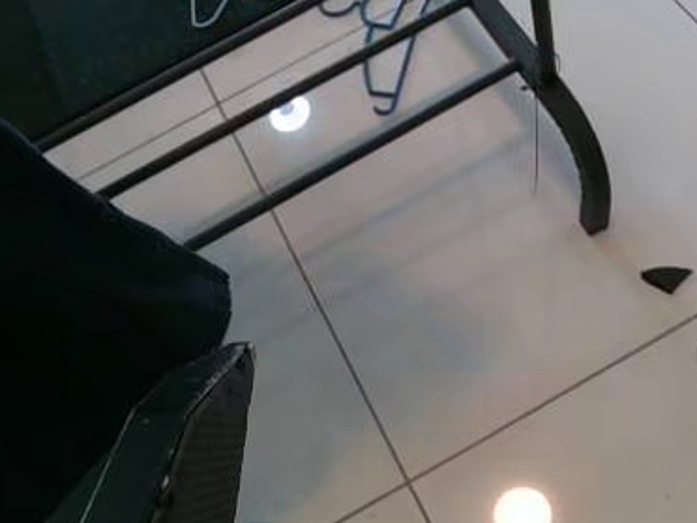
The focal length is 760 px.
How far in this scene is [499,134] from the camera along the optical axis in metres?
0.870

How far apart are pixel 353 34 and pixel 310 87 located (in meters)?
0.218

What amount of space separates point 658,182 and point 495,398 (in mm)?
296

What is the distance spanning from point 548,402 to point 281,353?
28.2cm

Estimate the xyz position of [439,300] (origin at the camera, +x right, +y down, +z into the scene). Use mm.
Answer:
(96, 41, 795)

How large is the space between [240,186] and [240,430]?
85.1 cm

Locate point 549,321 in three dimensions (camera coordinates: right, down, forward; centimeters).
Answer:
(20.4, 6.0, 75.1)

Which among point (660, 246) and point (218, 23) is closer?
point (660, 246)

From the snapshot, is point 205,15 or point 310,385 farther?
point 205,15

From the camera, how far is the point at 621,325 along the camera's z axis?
0.728 metres

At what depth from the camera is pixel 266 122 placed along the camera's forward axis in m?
0.975

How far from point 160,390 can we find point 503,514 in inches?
25.14

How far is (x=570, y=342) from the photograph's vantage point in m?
0.736

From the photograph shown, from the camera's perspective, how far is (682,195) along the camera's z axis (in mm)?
775

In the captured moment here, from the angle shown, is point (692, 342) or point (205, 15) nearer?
point (692, 342)

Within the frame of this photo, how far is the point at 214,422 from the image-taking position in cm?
9.1

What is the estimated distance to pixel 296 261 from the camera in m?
0.862

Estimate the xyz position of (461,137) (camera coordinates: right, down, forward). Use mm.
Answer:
(133, -145, 882)

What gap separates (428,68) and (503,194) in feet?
0.706

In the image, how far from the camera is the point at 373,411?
75.8 centimetres

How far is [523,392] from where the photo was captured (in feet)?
2.377
